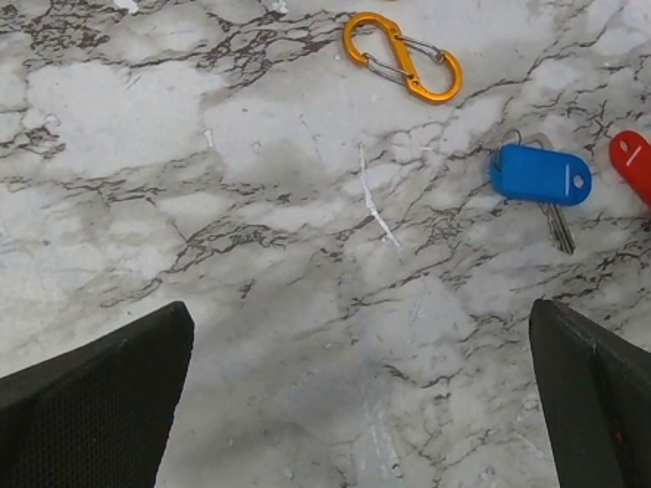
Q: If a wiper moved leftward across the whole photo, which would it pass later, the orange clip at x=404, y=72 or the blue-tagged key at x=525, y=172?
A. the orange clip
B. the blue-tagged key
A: A. the orange clip
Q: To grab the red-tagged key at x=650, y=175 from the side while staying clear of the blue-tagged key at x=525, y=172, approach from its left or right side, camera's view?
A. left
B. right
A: B. right
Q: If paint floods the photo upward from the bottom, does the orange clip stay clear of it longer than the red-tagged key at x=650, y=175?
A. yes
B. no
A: A. yes
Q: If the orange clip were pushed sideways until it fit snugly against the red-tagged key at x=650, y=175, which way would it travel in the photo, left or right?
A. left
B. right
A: B. right
